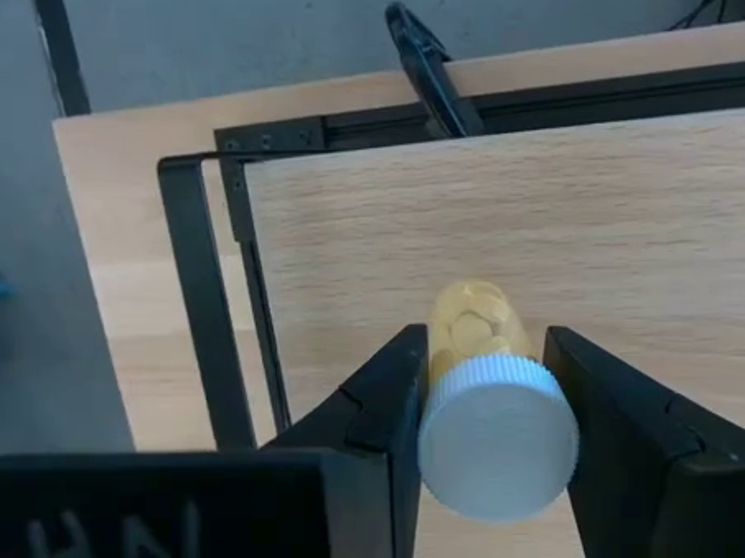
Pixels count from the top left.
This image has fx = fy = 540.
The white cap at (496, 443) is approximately 0.02 m in width.
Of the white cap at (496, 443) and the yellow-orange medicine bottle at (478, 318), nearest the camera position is the white cap.
